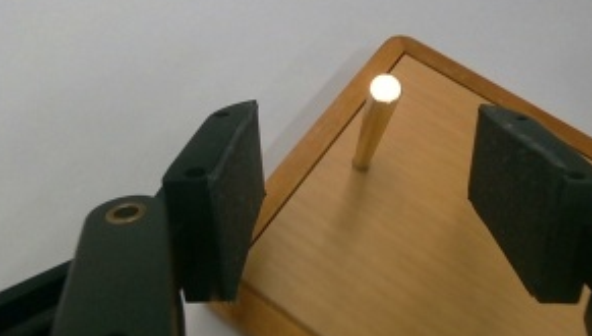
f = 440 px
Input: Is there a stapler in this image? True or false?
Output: False.
Input: Where in the image do you see the board, and how far from the camera (in cm)? Write null for anything that's not in the picture.
Output: (416, 251), 12.6 cm
Input: Which sits in front relative to the camera, the spot at (544, 90) or the spot at (35, 302)?
Output: The spot at (35, 302).
Input: Point to a short wooden peg, then give the depth in cm. Write null for anything that's not in the picture.
Output: (375, 121), 11.0 cm
